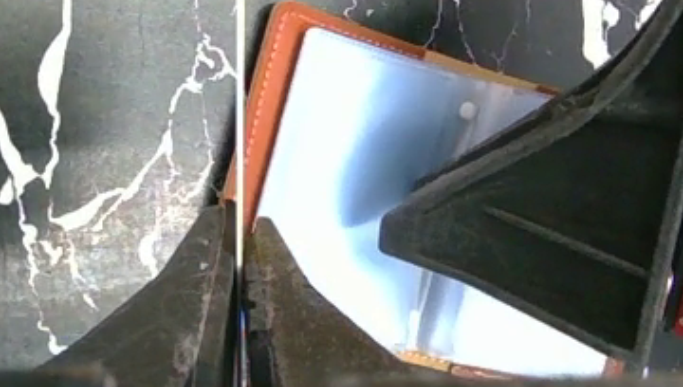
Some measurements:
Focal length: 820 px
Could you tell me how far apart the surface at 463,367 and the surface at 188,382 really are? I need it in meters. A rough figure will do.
0.24
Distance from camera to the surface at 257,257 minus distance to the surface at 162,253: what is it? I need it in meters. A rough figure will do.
-0.13
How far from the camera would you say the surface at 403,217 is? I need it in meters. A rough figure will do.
0.24
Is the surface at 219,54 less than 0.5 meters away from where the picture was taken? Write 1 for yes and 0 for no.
1
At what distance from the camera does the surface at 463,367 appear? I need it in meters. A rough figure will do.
0.30
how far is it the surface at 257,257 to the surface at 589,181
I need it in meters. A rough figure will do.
0.12
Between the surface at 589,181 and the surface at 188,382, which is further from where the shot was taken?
surface at 589,181
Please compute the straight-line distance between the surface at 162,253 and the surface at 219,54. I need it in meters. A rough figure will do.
0.06
